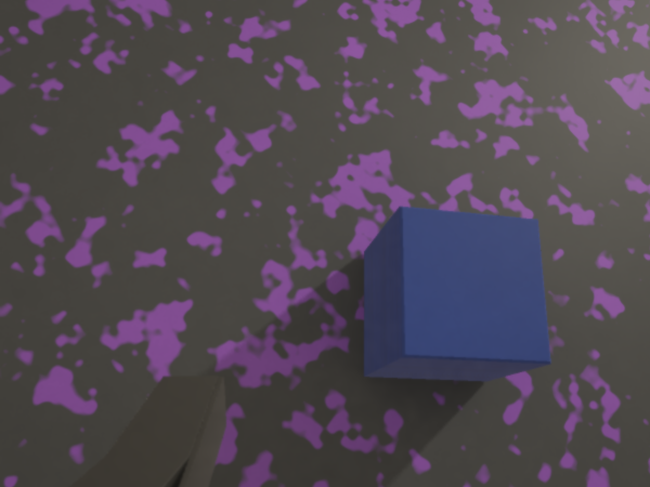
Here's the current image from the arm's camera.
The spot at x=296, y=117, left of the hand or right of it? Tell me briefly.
Should be left.
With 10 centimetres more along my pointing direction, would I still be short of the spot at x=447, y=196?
no
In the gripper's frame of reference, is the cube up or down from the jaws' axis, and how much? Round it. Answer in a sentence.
Offset is 1 centimetre up.
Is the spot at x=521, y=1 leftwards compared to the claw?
no
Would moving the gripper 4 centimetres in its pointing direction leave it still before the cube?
no
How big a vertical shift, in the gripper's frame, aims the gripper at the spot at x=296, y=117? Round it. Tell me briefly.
4 centimetres up in the wrist view.
